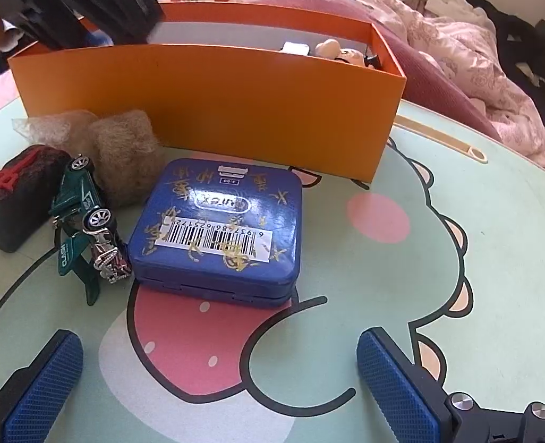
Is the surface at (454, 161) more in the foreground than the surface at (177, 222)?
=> no
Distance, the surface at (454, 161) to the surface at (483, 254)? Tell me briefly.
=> Approximately 87 millimeters.
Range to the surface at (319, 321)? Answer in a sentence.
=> The camera is 123 millimeters from the surface at (319, 321).
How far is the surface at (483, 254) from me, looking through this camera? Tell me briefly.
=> 159 millimeters from the camera.
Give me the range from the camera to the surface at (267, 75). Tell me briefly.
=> Somewhere near 139 millimeters.
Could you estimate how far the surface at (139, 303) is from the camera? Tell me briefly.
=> Approximately 118 millimeters.
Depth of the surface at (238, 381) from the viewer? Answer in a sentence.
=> It's roughly 103 millimeters from the lens.
